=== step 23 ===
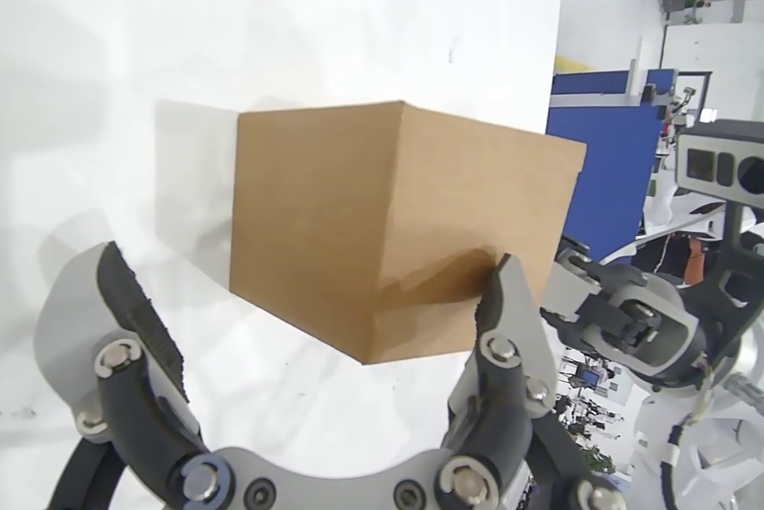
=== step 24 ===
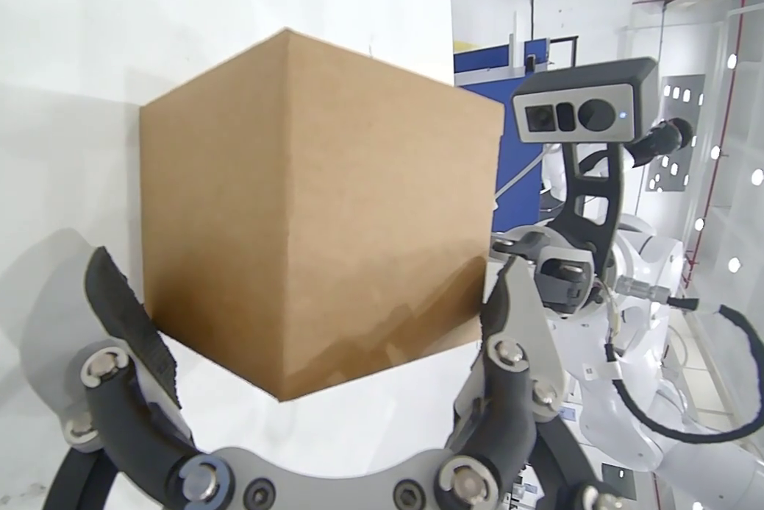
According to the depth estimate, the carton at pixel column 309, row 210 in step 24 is 84 millimeters from the camera.
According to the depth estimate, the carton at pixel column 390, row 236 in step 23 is 103 millimeters from the camera.
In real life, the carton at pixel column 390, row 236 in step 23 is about 136 millimeters long.
